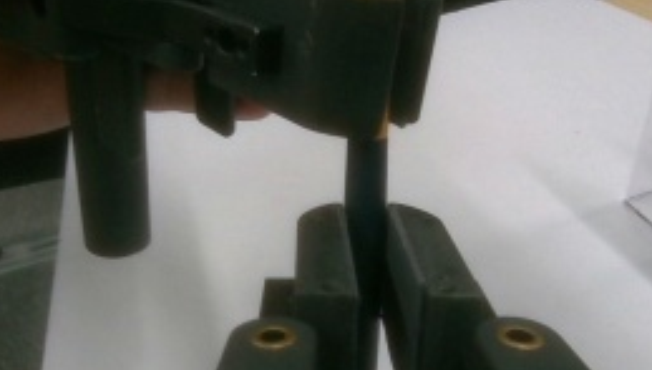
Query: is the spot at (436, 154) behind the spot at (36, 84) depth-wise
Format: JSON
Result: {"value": true}
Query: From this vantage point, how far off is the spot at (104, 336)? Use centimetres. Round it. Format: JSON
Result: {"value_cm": 26}
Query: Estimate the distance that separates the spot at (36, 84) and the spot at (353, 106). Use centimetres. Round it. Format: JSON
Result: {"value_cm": 15}
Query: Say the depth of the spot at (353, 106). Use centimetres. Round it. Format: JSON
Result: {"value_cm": 9}
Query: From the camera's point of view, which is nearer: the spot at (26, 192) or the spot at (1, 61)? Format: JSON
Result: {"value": "spot at (1, 61)"}
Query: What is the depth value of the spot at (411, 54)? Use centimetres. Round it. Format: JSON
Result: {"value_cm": 9}
